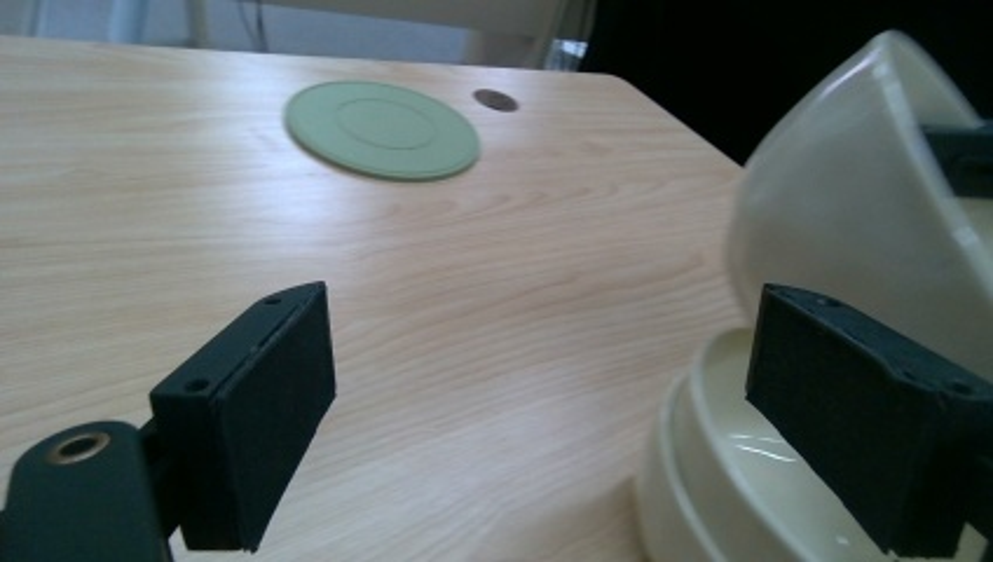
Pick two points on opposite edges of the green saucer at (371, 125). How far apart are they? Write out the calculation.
Physical size ≈ 15.6 cm
Edge pixels: (285, 111), (478, 150)
Size in the image = √((478 - 285)² + (150 - 111)²) = 197 px
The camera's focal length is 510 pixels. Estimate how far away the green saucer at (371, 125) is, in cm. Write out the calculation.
Distance = focal length · physical size / size in the image = 510 · 15.6 / 197 = 40.4 cm
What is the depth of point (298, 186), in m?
0.340
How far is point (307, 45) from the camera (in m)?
2.099
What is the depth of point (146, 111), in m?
0.355
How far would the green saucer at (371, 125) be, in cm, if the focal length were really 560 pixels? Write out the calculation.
Distance = focal length · physical size / size in the image = 560 · 15.6 / 197 = 44.3 cm
